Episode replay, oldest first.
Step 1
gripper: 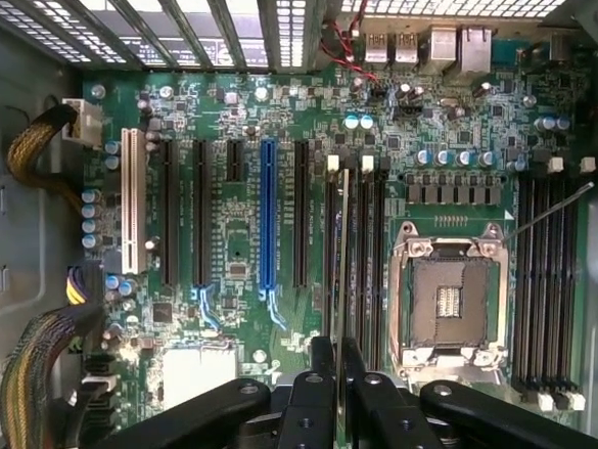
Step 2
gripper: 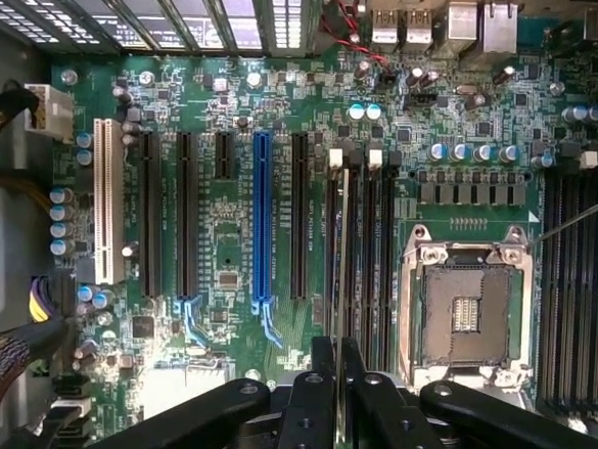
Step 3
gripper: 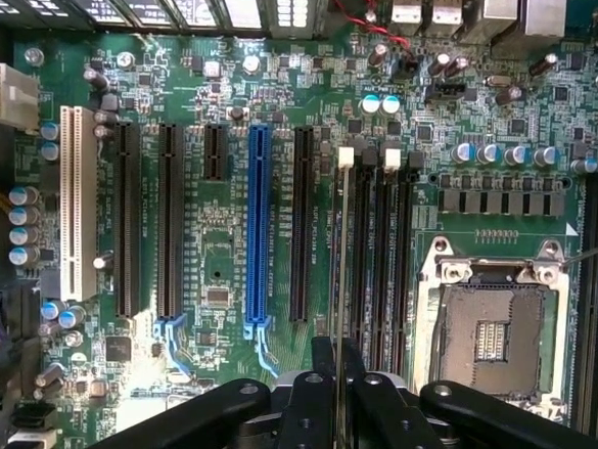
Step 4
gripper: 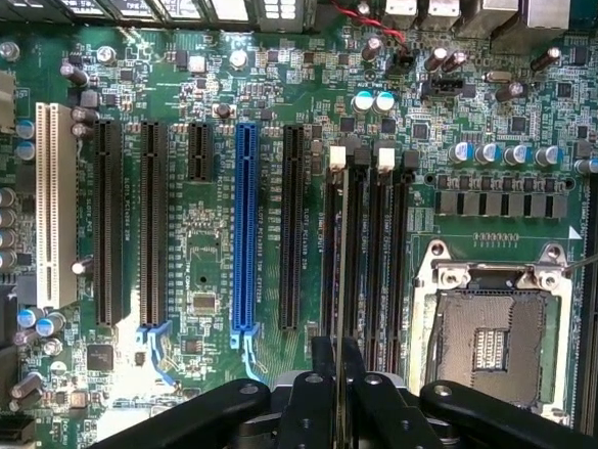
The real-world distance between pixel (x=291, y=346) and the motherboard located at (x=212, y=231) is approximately 6.5 centimetres.
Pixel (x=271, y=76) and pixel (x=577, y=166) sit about 14.8 centimetres from each other.
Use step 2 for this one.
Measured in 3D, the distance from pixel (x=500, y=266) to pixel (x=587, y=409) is 9.6 centimetres.
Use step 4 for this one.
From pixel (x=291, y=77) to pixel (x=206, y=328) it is 12.1 centimetres.
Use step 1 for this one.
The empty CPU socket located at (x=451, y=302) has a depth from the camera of 25.7 centimetres.
